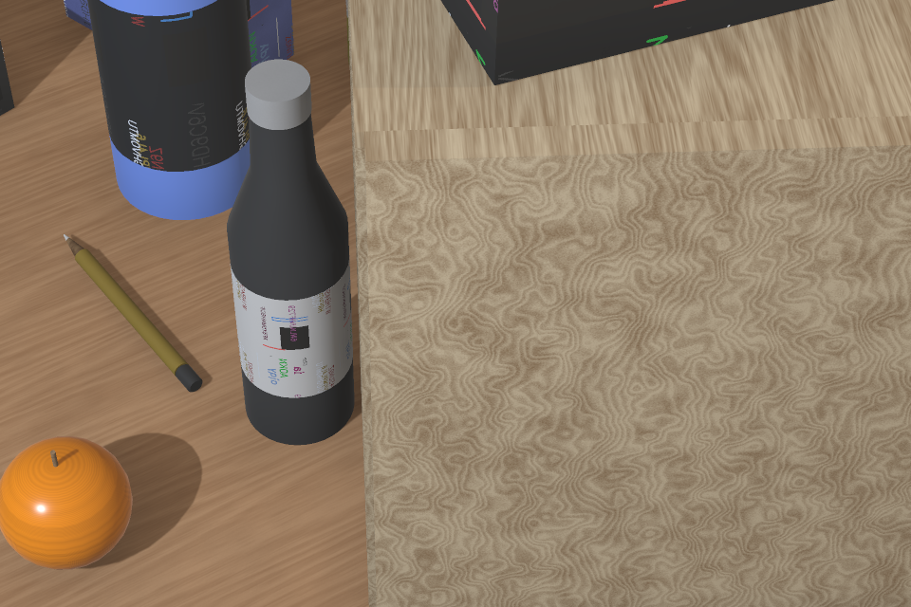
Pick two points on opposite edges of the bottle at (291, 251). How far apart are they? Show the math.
True span: about 5.8 cm
Opposite edges: (230, 254), (348, 249)
Span in the image = sqrt((348 - 230)^2 + (254 - 249)^2) = 118 px
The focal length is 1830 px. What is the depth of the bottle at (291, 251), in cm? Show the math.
Distance from the camera = focal length * true span / span in the image = 1830 * 5.8 / 118 = 89.9 cm
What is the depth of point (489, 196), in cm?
68.1
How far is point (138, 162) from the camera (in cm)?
107.6
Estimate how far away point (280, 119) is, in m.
0.836
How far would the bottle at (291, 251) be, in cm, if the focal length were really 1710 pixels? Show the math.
Distance from the camera = focal length * true span / span in the image = 1710 * 5.8 / 118 = 84.1 cm
